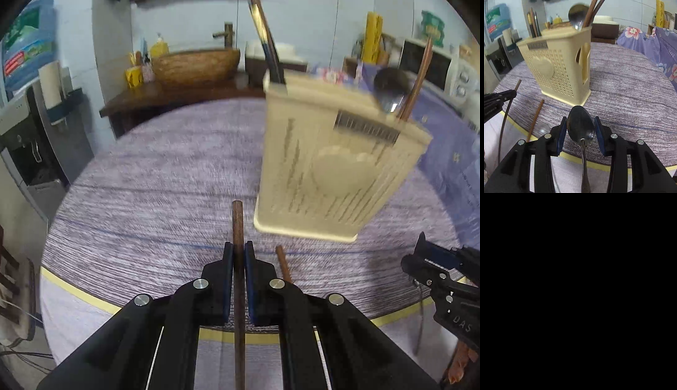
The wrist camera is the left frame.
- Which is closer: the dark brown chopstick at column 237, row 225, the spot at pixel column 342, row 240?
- The dark brown chopstick at column 237, row 225
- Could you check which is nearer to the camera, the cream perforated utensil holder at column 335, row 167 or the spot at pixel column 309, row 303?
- The spot at pixel column 309, row 303
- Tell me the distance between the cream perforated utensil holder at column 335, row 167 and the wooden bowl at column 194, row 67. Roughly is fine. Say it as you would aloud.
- Twenty-five inches
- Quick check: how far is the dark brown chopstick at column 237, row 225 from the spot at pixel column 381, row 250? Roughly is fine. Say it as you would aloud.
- Eight inches
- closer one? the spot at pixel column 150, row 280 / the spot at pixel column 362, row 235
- The spot at pixel column 150, row 280
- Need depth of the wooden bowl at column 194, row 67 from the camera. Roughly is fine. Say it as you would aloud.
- Twenty-two inches
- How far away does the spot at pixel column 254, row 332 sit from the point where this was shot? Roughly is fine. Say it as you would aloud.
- Five inches
